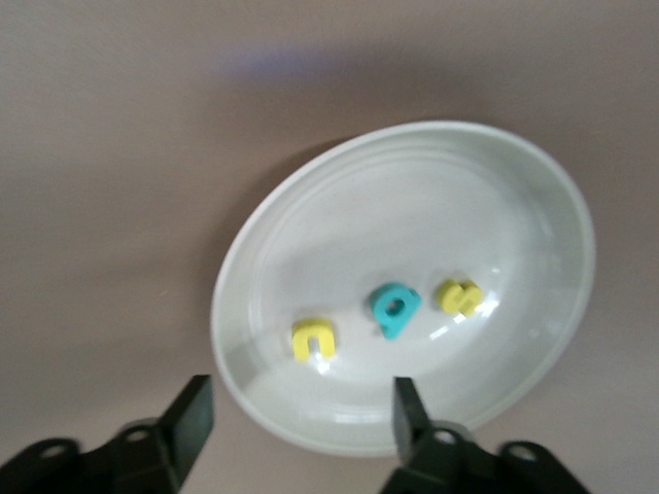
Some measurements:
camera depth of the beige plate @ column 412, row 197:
19.7cm
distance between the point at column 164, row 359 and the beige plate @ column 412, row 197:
16.1cm
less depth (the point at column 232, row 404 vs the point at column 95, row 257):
the point at column 95, row 257
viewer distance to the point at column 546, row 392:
28.7cm
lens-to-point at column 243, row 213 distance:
19.1cm
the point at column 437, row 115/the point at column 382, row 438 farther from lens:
the point at column 382, row 438
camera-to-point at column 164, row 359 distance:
22.0cm
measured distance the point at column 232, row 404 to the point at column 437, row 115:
20.1cm
